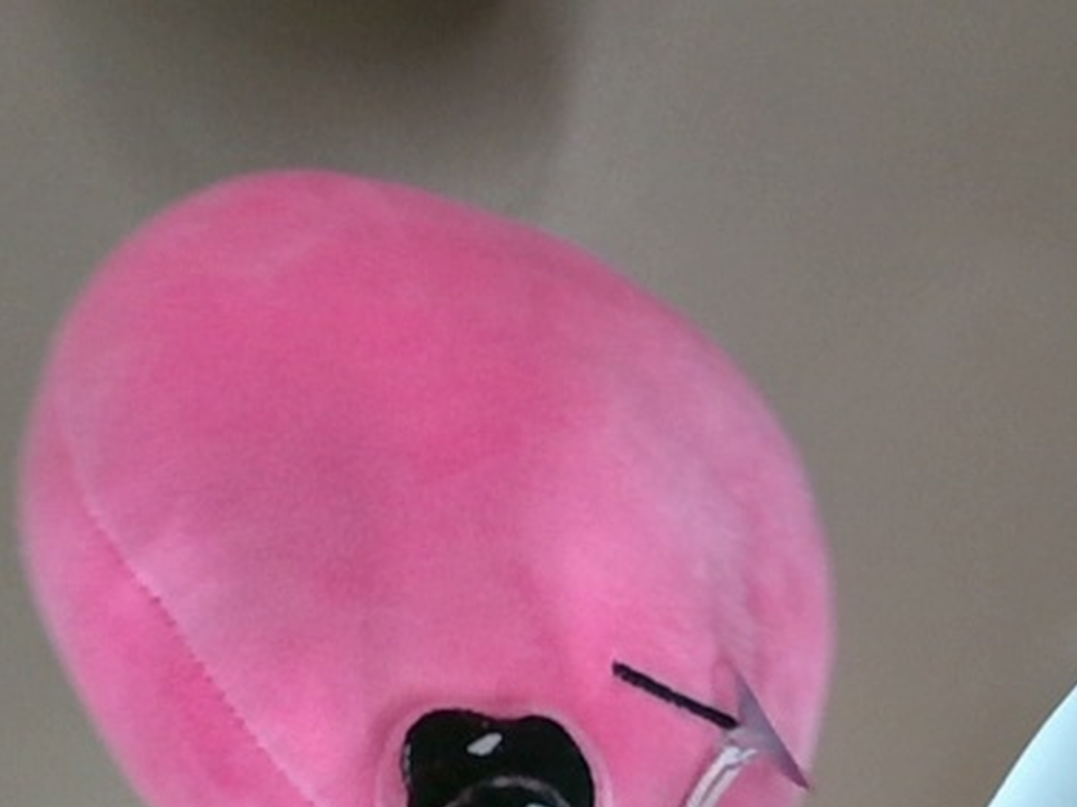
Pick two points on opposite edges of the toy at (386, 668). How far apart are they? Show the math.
Actual size: about 13.9 cm
Edges: (146, 799), (790, 449)
Apparent size = sqrt((790 - 146)^2 + (799 - 449)^2) = 733 px
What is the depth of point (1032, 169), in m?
0.502
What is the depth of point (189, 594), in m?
0.184
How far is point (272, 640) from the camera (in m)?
0.180
